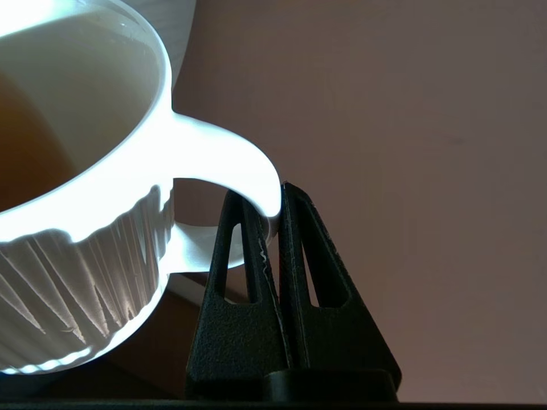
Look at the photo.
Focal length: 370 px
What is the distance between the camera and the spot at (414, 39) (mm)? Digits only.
425
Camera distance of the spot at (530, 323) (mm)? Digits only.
523
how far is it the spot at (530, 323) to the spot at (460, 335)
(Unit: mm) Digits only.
89
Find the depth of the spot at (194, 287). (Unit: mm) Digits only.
691
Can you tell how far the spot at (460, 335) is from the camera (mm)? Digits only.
568
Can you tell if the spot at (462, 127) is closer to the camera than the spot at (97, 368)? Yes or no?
yes
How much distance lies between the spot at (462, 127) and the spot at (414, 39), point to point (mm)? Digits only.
116
